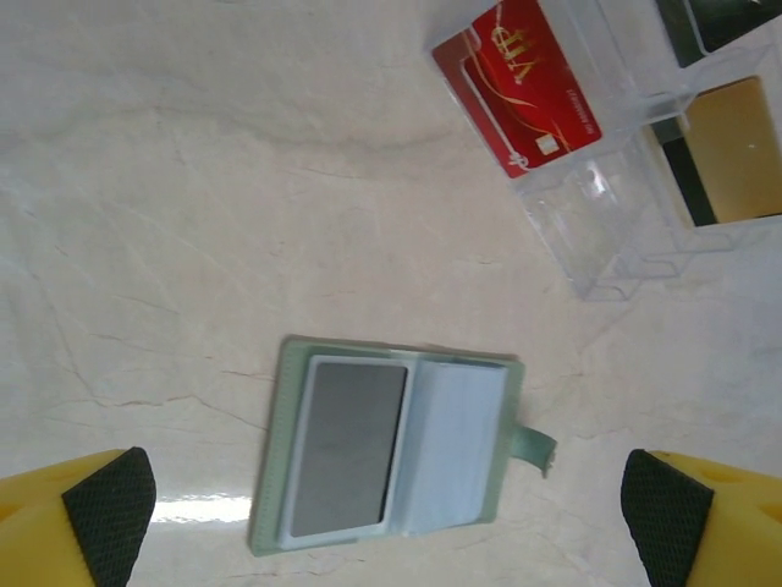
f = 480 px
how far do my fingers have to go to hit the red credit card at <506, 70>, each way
6.1 cm to the right, 6.9 cm up, 19.5 cm forward.
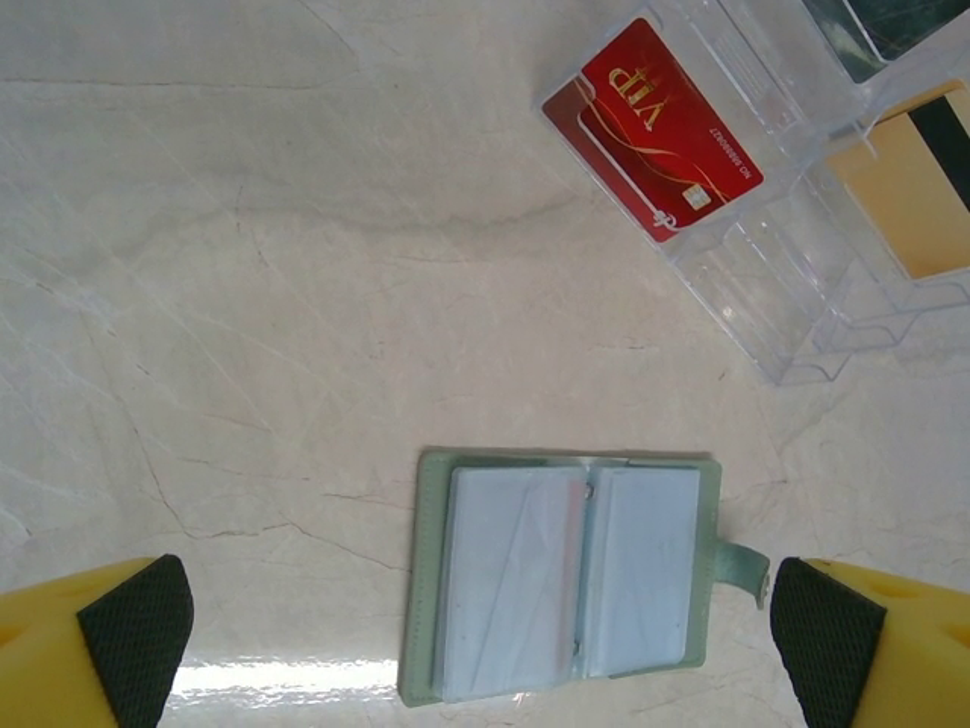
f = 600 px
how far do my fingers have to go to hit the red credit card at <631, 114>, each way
6.5 cm to the right, 5.8 cm up, 20.1 cm forward.
